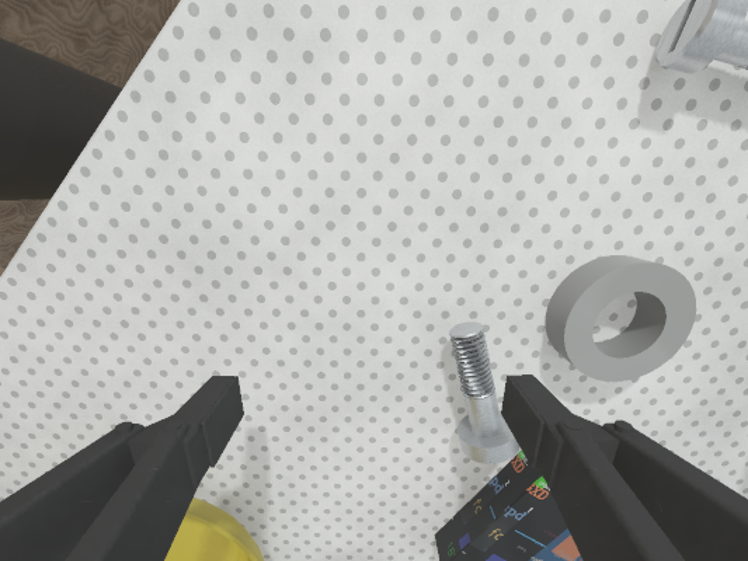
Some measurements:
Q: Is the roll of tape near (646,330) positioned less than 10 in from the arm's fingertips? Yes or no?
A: yes
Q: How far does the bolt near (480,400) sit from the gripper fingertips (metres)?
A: 0.058 m from the fingertips.
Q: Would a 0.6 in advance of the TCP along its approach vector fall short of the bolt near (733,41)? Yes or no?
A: yes
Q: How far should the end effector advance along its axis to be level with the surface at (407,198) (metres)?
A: About 0.043 m along the axis.
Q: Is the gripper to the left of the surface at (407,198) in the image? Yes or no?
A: yes
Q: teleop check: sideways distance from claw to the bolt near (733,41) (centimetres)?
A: Roughly 12.5 cm to the right.
